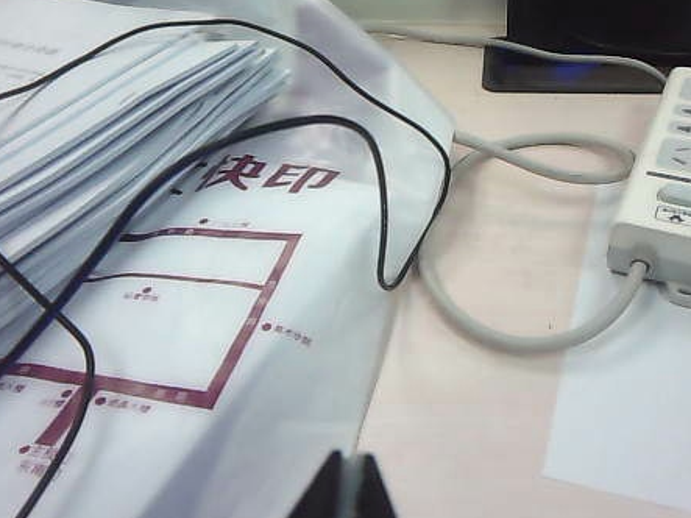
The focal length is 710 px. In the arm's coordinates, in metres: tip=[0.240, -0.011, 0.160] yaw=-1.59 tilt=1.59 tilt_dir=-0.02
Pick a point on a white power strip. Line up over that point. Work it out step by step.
White power strip: pixel (688, 173)
Going straight down, the gripper lands: below the image
Error right in the image ≈ 0.135 m
Error up in the image ≈ 0.256 m
Image right, in the arm's axes = (cos(yaw), sin(yaw)) = (cos(-1.59), sin(-1.59)) = (-0.019, -1.000)
Image up, in the arm's axes = (-sin(yaw), cos(yaw)) = (1.000, -0.019)
Move = error right × image right + error up × image up = 0.135 × (-0.019, -1.000) + 0.256 × (1.000, -0.019) = (0.253, -0.140) m
Goal = tip + move = (0.240, -0.011) + (0.253, -0.140) = (0.493, -0.151) m
Distance to move = √(0.253² + (-0.140)²) = 0.289 m
Already lined up (within 0.02 m)? 0.289 ≥ 0.02, so no
